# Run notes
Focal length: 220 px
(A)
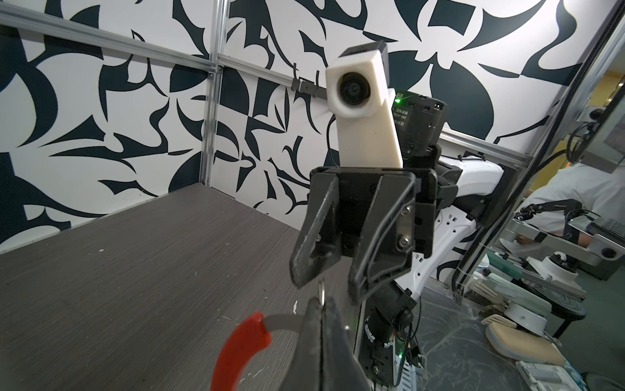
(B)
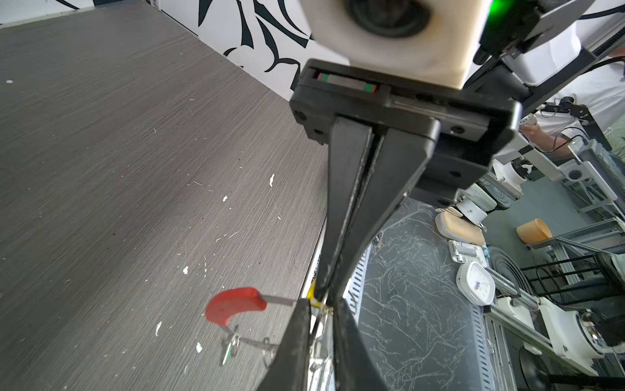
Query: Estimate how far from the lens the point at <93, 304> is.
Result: ~11.2 in
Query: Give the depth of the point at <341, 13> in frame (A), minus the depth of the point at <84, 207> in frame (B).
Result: 12.3 in
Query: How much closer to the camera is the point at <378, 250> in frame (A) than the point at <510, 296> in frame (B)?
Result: 20.7 in
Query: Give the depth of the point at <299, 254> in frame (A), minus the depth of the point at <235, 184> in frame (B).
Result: -13.6 in
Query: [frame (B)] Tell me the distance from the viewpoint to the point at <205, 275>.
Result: ~14.0 in
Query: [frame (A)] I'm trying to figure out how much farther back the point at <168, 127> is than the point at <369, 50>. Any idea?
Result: ~22.8 in
